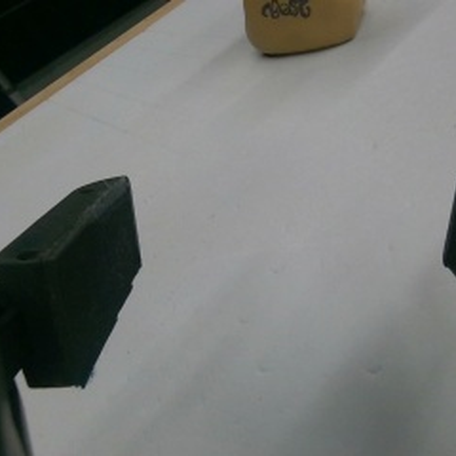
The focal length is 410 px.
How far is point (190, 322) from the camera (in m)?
0.163
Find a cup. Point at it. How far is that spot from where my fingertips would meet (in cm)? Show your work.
Where the fingertips would meet: at (290, 210), depth ≈ 10.8 cm
Cup: at (304, 23), depth ≈ 25.7 cm
Forward = object depth - fingertip depth = 25.7 - 10.8 = 14.9 cm
Right of the fingertips ≈ 1.6 cm
Down from the fingertips ≈ -12.4 cm
Total distance = √(forward² + right² + down²) = √(14.9² + 1.6² + (-12.4)²) = 19.5 cm
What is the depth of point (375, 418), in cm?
11.9
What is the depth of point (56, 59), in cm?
153.0
